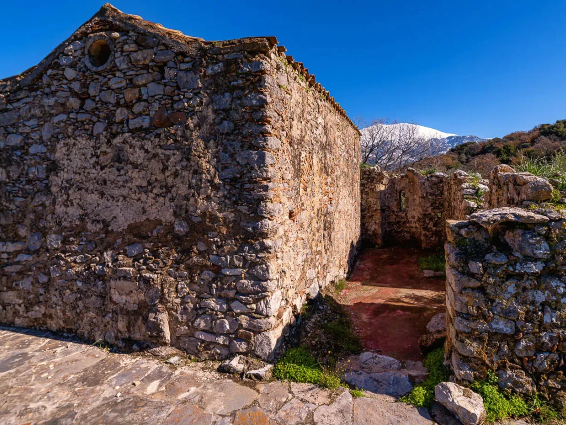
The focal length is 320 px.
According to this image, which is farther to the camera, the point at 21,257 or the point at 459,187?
the point at 459,187

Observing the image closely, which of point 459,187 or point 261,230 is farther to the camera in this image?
point 459,187

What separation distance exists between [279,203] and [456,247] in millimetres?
2015

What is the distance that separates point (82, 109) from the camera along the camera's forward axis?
14.1 ft

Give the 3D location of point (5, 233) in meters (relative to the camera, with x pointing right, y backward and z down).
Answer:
(-4.24, -4.65, 0.33)

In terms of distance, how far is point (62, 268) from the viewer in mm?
4401

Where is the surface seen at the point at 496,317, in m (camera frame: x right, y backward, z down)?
(2.11, -3.21, 1.04)

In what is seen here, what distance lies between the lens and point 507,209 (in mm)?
3487

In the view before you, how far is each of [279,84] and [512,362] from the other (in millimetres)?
3945

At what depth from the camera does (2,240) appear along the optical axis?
4.65 metres

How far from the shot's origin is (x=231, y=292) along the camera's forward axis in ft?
12.4

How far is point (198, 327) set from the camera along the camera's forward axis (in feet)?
12.8

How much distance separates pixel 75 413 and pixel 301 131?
4.34 metres

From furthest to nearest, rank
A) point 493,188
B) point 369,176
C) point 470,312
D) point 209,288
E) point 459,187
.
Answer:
1. point 369,176
2. point 459,187
3. point 493,188
4. point 209,288
5. point 470,312

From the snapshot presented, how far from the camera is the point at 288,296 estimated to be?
4347 millimetres

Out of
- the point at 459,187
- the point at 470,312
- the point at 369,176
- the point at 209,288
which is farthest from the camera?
the point at 369,176

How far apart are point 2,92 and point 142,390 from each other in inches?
190

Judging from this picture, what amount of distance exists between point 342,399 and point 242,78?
3.72 meters

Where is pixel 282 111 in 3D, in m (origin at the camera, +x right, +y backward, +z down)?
(-0.01, -4.08, -1.31)

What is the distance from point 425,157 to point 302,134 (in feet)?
68.6

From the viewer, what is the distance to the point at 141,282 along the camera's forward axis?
4056mm

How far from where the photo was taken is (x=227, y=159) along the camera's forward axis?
3821mm

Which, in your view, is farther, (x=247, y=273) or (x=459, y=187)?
(x=459, y=187)
